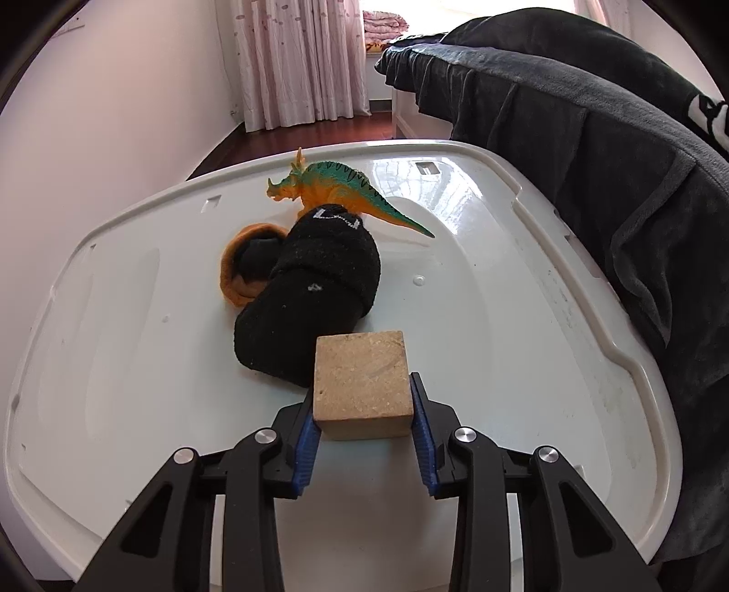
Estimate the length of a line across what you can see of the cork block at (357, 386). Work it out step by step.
Real span ≈ 3.3 cm
Opposite edges: (313, 389), (409, 383)
Apparent span = √((409 - 313)² + (389 - 383)²) = 96 px
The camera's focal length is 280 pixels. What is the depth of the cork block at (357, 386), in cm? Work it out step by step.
Distance = focal length × real span / apparent span = 280 × 3.3 / 96 = 9.6 cm
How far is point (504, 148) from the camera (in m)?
0.272
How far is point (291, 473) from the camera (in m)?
0.063
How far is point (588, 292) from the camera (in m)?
0.148
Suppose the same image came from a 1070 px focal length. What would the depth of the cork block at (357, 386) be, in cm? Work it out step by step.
Distance = focal length × real span / apparent span = 1070 × 3.3 / 96 = 36.8 cm
